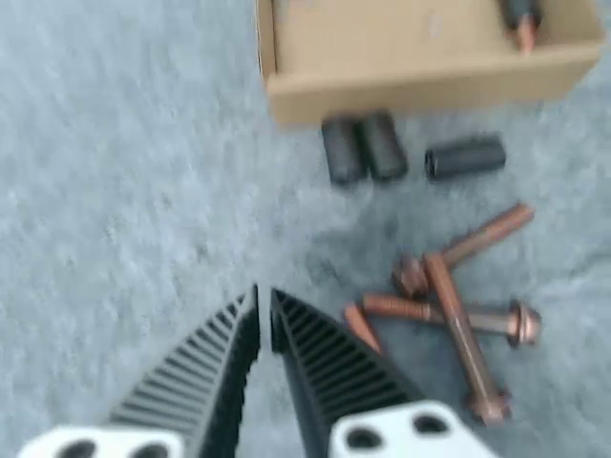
- distance camera to pixel [254, 232]: 210 mm.
- pixel [558, 425] camera range: 176 mm.
- relative depth pixel [213, 19] wrt pixel [607, 255]: 57 mm.
- camera range to pixel [53, 227]: 224 mm.
- lens-to-pixel [556, 305] distance: 186 mm.
- distance camera to pixel [499, 80]: 191 mm.
